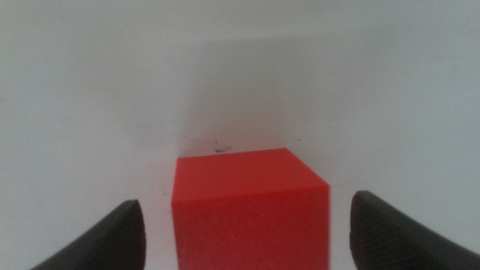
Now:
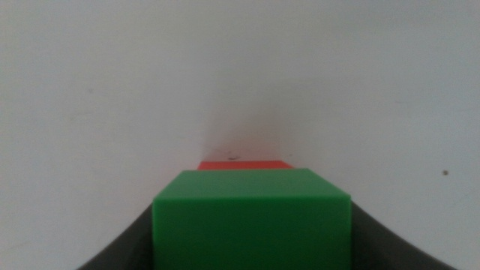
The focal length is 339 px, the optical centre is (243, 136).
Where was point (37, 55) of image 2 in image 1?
out of view
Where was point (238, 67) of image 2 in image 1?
[220, 20]
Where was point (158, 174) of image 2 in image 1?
[118, 179]
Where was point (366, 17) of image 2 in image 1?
out of view
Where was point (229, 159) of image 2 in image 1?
[215, 151]
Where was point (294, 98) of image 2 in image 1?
[301, 62]
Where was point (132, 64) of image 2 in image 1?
[58, 19]
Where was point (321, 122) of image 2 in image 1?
[338, 94]
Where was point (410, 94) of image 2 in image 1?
[453, 49]
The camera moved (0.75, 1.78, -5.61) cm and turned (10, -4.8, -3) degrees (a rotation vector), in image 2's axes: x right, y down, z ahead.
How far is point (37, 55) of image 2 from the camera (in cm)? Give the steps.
In image 1: out of view, so can't triangulate
Estimated depth: about 18.8 cm
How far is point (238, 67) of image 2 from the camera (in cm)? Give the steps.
In image 1: (220, 20)
Lens distortion: small
Corrected for the turn = (220, 20) rotated by (-10, 4.8, 3) degrees = (253, 83)
Shift in y = 83 - 67 = 16 px
Pixels from centre = 83 - 136 = -53 px
Depth = (focal length * move down - pixels from centre * move ahead) / shift = (339 * 1.78 - (-53) * (-5.61)) / 16 = (603.42 - 297.33) / 16 = 306.09 / 16 = 19.1 cm
